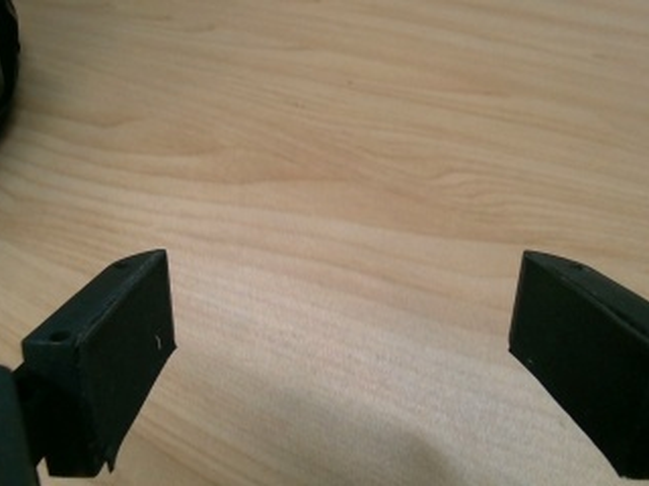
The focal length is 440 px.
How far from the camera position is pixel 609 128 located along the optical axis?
21.9cm

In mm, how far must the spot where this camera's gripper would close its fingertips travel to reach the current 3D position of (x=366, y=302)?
47

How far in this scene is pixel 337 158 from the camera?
20.1cm

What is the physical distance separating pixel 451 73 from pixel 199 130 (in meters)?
0.14

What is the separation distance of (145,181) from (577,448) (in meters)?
0.18

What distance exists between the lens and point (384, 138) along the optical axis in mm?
210

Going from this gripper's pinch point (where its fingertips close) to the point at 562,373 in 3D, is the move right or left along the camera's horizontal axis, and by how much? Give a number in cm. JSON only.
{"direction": "right", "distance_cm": 3.9}

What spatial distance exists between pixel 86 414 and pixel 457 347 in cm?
11.6

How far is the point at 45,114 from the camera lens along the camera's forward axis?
216 mm

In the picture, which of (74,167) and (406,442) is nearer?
(406,442)

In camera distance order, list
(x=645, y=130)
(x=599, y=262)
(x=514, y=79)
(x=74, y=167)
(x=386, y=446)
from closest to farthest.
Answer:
1. (x=386, y=446)
2. (x=599, y=262)
3. (x=74, y=167)
4. (x=645, y=130)
5. (x=514, y=79)

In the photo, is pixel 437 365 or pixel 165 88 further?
pixel 165 88

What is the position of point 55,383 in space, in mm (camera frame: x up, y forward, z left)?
(-20, 61, 38)

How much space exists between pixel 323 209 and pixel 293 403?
80 mm

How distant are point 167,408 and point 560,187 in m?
0.18

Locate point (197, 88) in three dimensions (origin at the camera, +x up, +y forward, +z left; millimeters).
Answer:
(83, 232, 68)

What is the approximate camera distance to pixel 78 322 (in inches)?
2.51

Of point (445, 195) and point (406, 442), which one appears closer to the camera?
point (406, 442)

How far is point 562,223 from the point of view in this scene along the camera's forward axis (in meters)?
0.18

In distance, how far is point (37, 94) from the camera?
0.743 feet

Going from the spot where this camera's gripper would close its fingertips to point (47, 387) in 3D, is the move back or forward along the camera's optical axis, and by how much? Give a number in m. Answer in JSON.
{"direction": "back", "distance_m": 0.052}

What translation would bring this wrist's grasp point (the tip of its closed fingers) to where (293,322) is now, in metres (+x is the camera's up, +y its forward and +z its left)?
(-0.021, 0.038, 0.014)

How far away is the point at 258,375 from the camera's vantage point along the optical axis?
0.456 feet

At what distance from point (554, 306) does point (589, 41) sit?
25.9 cm

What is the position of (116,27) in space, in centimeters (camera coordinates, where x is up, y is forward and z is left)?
(13.6, 27.0, 13.1)

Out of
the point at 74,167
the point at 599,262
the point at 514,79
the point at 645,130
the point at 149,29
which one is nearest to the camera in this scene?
the point at 599,262

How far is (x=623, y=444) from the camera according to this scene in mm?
67
